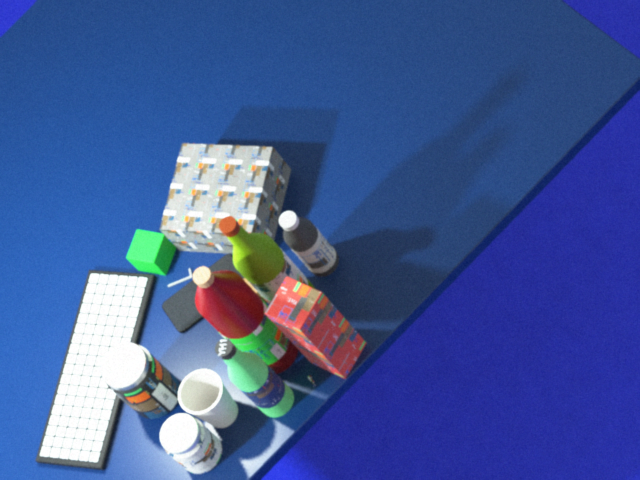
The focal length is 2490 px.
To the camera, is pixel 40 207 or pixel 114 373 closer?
pixel 114 373

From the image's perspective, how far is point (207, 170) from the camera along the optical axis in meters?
4.28

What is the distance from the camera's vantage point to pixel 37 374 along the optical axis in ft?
14.22

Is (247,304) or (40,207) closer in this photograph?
(247,304)

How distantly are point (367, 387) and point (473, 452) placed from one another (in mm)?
278

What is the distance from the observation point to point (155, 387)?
4133 mm

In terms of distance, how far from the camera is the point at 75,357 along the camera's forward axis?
430.0 centimetres

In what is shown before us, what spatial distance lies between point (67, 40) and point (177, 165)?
458 mm

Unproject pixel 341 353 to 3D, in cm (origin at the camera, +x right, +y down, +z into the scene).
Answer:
(3.5, 18.5, 407.1)

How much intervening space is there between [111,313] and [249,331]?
381 millimetres

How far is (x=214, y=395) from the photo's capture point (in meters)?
4.17

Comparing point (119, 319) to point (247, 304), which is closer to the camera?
point (247, 304)

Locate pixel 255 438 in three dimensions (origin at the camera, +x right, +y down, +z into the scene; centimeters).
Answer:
(-10.7, 32.9, 412.5)

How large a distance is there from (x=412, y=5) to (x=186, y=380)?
79.8 centimetres

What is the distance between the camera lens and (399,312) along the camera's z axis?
4129mm

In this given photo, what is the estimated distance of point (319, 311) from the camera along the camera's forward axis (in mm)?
3966

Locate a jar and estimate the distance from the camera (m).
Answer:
(190, 443), 4.048 m

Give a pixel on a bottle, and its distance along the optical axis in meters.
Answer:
(260,259), 4.023 meters

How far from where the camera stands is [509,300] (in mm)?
4993
